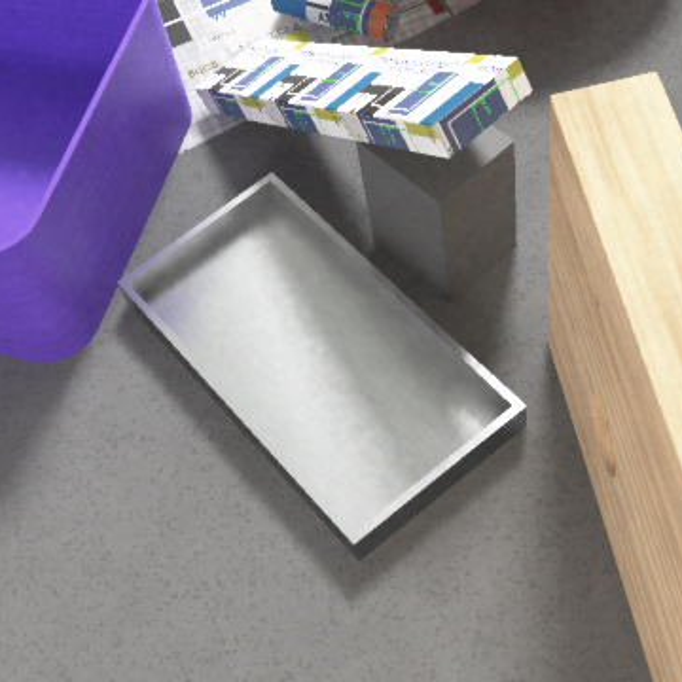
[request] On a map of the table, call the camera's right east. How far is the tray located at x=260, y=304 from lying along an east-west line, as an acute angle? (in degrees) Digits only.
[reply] 51
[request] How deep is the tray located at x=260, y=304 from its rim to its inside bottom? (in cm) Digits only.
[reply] 1.3
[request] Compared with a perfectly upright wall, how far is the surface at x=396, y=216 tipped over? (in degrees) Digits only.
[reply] 0
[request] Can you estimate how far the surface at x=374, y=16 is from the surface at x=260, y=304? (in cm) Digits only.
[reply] 16.7
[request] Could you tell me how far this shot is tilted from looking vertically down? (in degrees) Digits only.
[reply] 33
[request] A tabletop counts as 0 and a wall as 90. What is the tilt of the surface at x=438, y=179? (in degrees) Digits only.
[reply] 0
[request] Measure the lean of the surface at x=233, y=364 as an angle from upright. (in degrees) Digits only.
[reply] 90
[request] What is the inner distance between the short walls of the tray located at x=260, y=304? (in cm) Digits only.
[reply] 16.0
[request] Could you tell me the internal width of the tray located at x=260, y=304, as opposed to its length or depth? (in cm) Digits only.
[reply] 8.1
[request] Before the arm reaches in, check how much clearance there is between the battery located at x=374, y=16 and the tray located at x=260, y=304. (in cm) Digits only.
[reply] 10.2
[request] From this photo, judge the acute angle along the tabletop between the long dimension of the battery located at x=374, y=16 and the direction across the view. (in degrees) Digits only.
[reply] 27
